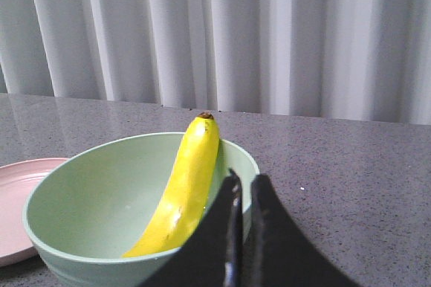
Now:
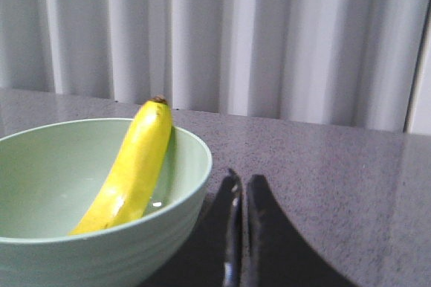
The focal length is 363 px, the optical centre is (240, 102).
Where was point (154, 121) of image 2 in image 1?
[203, 136]
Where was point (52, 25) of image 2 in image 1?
[100, 36]
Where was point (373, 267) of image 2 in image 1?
[421, 273]
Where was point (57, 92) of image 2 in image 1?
[108, 99]
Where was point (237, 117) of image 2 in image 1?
[278, 117]
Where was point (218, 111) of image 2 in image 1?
[260, 110]
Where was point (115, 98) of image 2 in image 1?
[162, 102]
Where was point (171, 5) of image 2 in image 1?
[209, 11]
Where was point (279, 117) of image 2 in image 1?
[320, 114]
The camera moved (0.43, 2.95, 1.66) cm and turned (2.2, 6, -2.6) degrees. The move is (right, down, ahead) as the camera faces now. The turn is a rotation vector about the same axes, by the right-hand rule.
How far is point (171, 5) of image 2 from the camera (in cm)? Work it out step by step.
Same point in image 1: (209, 11)
Lens distortion: small
With the camera's turn undone = (209, 11) rotated by (-2.2, -6, 2.6) degrees = (175, 22)
Parallax in y = 22 − 5 = 17 px
Pixels from centre = 22 − 102 = -80 px
Depth = (focal length × move down − pixels from centre × move ahead) ÷ parallax = (363 × 2.95 − (-80) × 1.66) ÷ 17 = (1070.85 − (-132.8)) ÷ 17 = 1203.65 ÷ 17 = 70.8 cm
